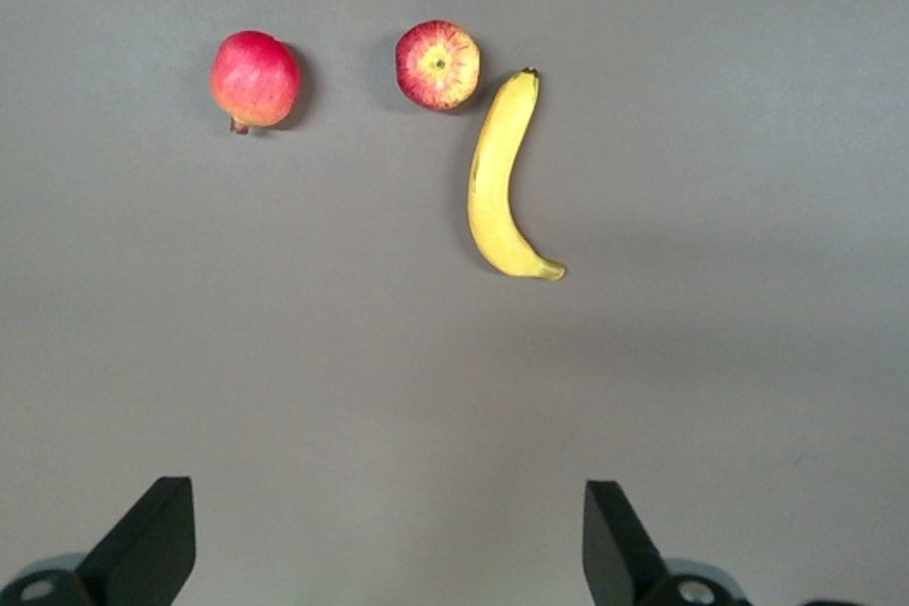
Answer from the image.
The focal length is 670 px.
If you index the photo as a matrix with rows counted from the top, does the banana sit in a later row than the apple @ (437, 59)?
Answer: yes
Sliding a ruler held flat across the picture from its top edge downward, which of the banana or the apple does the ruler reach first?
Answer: the apple
